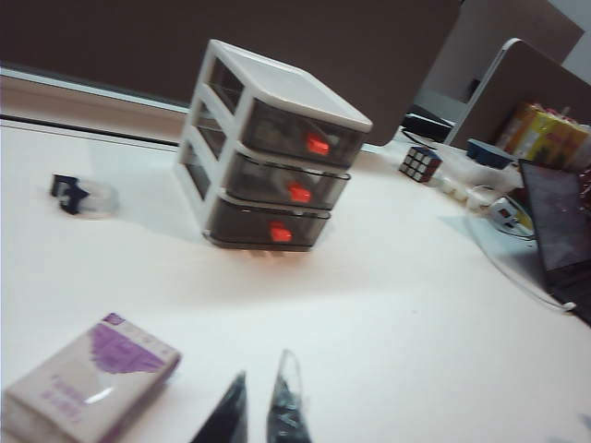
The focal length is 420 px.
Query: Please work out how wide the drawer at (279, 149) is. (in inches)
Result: roughly 1.6 inches
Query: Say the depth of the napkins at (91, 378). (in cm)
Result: Depth: 22.0 centimeters.
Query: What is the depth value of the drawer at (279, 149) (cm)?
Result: 39.3 centimeters, roughly.
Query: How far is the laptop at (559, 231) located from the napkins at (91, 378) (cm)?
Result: It's about 75.3 centimeters.
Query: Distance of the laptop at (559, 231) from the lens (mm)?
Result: Close to 728 millimeters.
